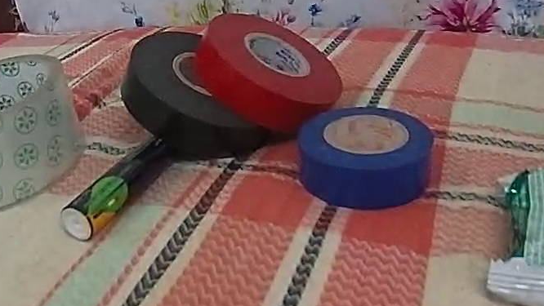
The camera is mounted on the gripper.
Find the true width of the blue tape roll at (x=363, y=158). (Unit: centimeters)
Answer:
5.0 cm.
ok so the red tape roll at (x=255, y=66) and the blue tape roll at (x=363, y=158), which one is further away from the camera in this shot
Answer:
The red tape roll.
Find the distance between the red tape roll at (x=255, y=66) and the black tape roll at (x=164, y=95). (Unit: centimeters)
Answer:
4.3 cm.
